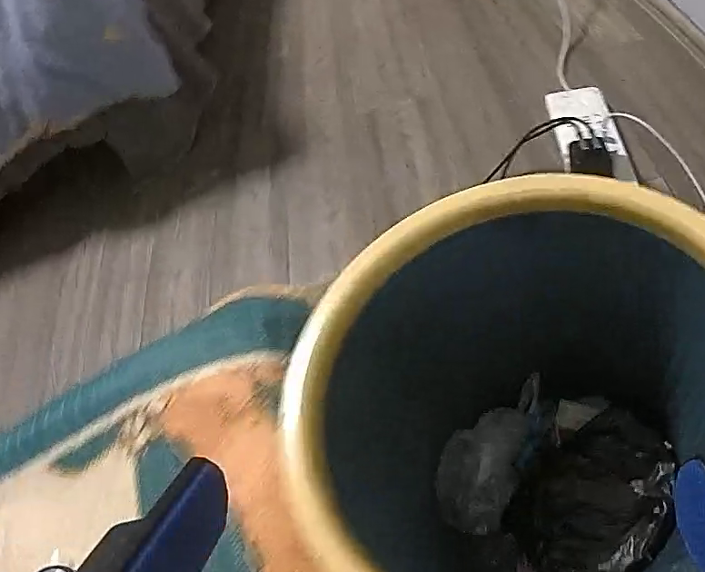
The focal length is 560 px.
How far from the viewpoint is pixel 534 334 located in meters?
0.391

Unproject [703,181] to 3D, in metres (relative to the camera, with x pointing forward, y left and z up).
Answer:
(0.559, -0.409, 0.131)

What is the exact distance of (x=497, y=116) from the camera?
73.3 cm

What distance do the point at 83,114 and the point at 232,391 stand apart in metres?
0.662

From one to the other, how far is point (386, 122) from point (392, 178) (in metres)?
0.124

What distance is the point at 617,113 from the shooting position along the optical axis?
662 mm

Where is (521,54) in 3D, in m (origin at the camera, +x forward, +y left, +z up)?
(0.799, -0.253, 0.370)

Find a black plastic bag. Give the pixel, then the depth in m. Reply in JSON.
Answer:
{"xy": [586, 508], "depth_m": 0.369}

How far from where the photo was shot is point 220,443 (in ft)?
1.025

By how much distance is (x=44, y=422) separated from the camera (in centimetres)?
37.2

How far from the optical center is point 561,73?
29.25 inches

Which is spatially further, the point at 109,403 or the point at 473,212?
the point at 109,403

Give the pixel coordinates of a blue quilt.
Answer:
(4, 18)

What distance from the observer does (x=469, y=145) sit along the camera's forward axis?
28.38 inches

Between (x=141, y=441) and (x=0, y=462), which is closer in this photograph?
(x=141, y=441)

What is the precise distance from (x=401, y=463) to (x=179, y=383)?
0.157 metres

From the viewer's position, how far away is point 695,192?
0.558 metres

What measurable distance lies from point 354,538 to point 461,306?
0.551 feet

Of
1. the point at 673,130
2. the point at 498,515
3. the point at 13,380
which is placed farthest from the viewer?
the point at 13,380
